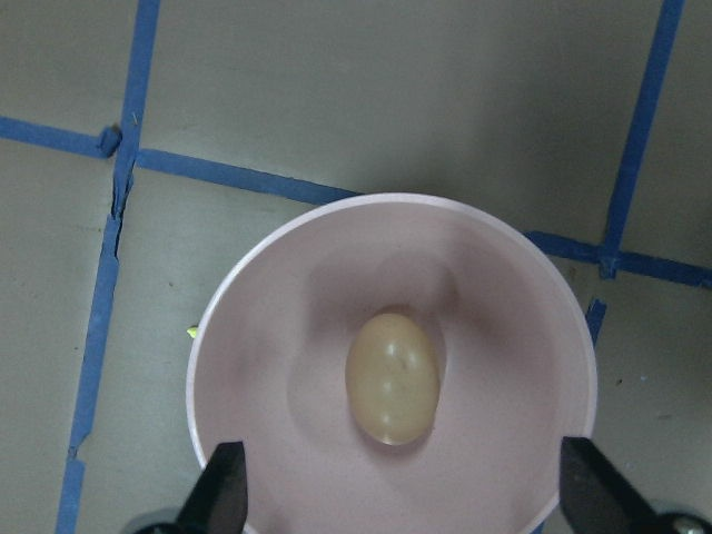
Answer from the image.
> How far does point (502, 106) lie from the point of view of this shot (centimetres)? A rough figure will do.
24 cm, roughly.
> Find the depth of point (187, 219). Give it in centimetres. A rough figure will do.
Close to 25 cm.
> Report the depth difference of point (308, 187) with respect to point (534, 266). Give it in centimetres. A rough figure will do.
by 6 cm
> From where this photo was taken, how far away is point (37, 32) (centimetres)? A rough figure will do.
That's 23 cm.
